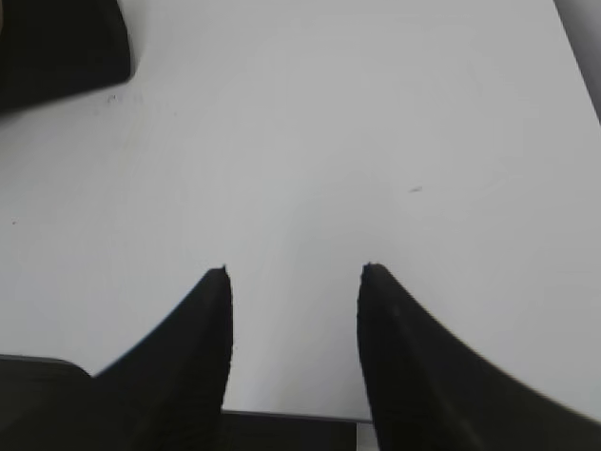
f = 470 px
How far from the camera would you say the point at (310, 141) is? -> 15.5 inches, roughly.
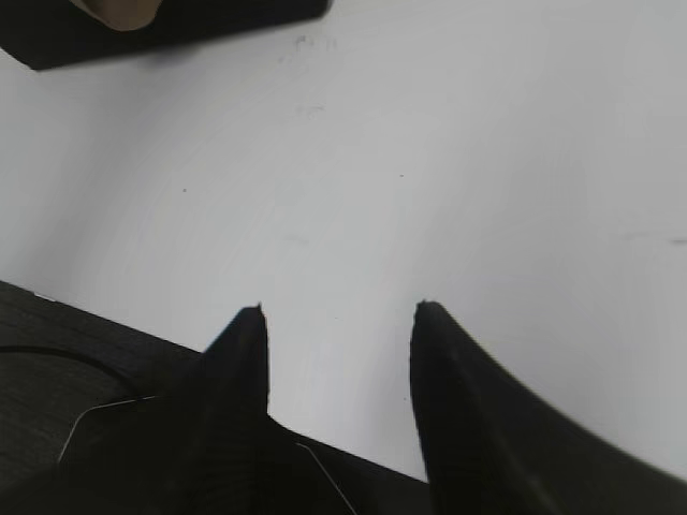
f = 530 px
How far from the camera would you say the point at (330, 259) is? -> 13.5 inches, roughly.
